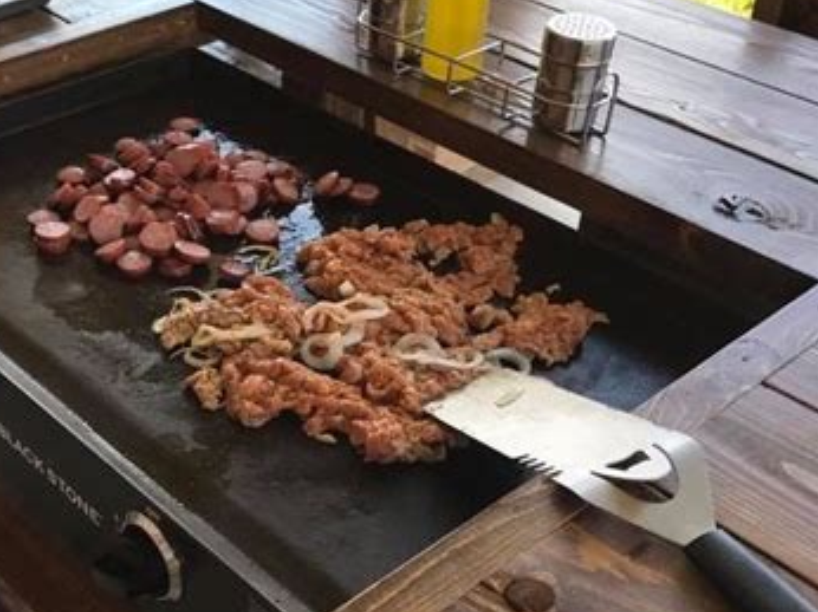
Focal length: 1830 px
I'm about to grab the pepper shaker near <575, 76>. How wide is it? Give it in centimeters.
Roughly 6.0 cm.
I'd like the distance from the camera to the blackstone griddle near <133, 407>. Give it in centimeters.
Looks like 133.1 cm.
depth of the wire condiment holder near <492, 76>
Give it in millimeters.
I'd say 1555 mm.
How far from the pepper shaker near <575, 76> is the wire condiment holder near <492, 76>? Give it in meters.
Just about 0.098 m.
